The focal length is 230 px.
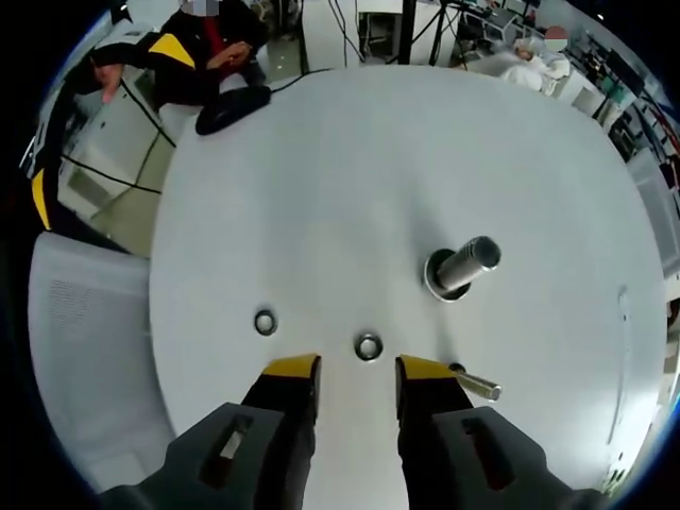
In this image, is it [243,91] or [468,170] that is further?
[243,91]

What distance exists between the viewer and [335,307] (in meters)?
0.15

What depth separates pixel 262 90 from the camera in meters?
0.21

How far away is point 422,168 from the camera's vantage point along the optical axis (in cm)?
18.4

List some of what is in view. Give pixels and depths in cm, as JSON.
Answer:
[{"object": "thin pin", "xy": [478, 384], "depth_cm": 9.2}, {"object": "large bolt", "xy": [459, 266], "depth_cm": 10.7}]

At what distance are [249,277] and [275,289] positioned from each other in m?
0.03

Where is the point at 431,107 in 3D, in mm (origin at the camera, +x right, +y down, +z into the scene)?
(100, -181, 211)

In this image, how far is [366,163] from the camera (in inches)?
7.36

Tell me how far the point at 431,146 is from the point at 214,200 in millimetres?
219

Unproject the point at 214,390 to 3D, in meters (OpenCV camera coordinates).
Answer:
(-0.107, 0.105, 0.136)

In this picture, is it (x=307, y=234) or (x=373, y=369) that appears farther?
(x=307, y=234)

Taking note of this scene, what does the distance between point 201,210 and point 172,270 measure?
0.06 m

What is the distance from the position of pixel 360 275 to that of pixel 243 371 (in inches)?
4.47

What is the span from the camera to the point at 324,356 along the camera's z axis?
0.14m

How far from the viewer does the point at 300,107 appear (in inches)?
8.57

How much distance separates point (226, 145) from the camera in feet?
0.68

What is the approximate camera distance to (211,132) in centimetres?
21.2
